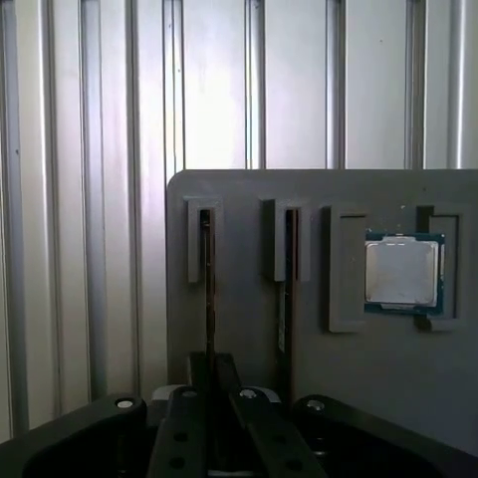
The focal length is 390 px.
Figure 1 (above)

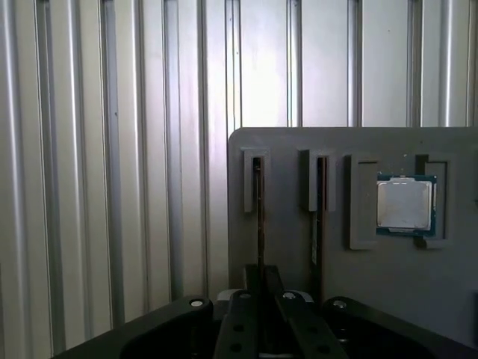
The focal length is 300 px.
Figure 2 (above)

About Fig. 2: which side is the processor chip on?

right

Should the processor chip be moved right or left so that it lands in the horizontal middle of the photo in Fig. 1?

left

